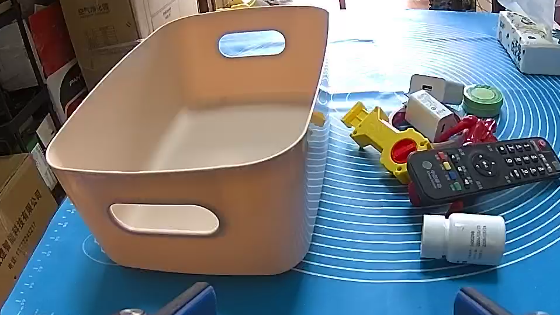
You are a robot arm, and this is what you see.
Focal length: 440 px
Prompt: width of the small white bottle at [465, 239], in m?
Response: Roughly 0.04 meters.

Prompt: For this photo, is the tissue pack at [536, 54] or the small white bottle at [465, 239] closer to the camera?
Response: The small white bottle is closest.

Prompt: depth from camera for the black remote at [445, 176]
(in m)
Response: Its depth is about 0.34 meters.

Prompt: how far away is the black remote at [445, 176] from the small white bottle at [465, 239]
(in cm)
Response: About 6 centimeters apart.

